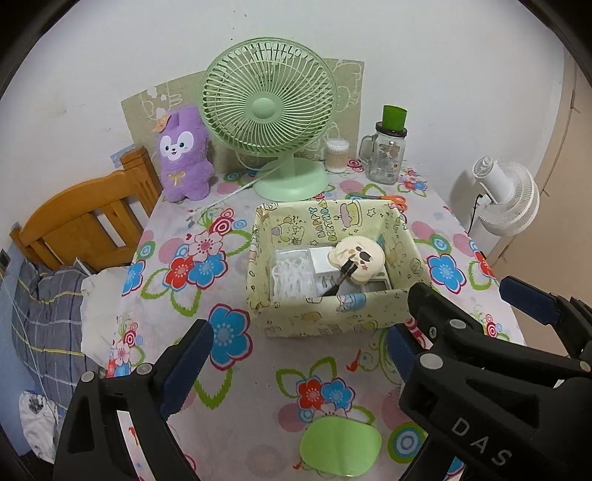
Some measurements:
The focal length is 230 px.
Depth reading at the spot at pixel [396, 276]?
approx. 0.287 m

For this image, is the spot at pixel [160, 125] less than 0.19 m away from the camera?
no

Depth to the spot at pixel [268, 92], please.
approx. 0.252 m

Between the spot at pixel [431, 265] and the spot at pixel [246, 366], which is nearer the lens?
the spot at pixel [246, 366]

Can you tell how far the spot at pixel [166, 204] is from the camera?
approx. 0.491 m

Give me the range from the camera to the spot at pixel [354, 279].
approx. 0.294 m

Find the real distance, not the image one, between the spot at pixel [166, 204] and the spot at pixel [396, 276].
approx. 0.531 m

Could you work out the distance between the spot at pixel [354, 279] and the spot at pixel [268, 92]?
approx. 0.286 m

